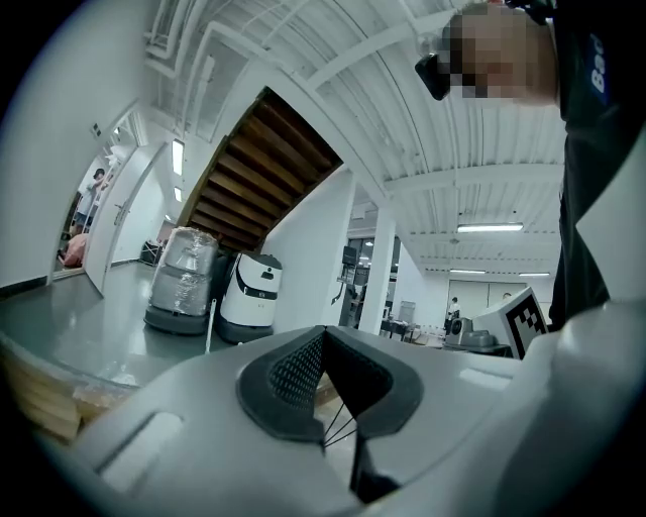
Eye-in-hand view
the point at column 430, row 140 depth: 4.1 ft
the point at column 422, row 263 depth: 15.5 ft
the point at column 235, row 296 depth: 4.8 ft
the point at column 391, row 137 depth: 4.6 ft
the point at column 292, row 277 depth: 5.9 ft
